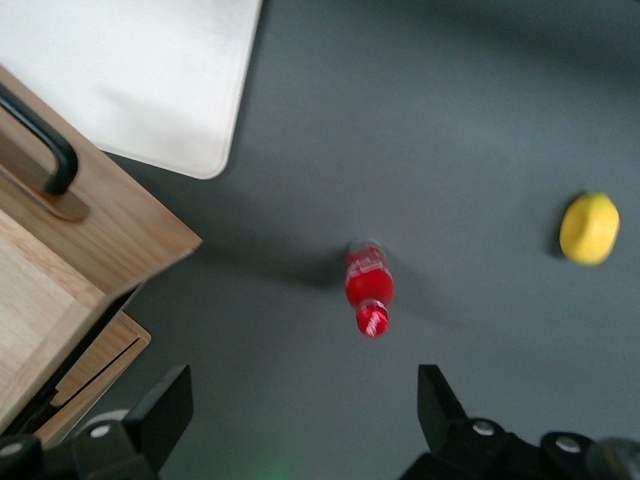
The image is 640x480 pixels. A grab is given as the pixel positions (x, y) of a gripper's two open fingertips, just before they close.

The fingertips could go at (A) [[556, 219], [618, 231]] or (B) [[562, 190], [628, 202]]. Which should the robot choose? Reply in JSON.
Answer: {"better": "A", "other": "slips"}

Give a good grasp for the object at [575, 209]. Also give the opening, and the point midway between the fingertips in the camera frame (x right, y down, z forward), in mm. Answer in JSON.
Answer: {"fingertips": [[554, 215], [622, 227]], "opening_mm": 83, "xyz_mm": [322, -23, 467]}

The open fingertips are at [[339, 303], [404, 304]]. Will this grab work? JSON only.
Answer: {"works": true}

